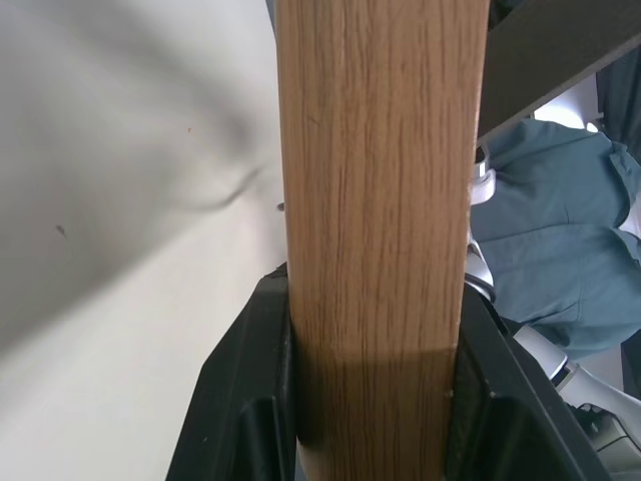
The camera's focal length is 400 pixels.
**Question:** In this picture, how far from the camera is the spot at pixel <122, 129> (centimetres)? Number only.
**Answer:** 22.1

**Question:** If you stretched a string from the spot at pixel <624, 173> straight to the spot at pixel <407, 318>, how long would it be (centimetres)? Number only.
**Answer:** 92.9

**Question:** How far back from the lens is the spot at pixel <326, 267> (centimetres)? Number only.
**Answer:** 6.2

